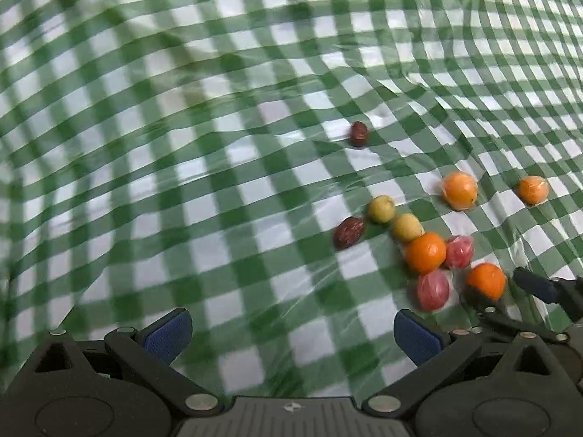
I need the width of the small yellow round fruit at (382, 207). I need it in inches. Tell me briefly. Best guess: 1.0 inches.
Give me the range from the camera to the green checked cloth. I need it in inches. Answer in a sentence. Its depth is about 13.9 inches.
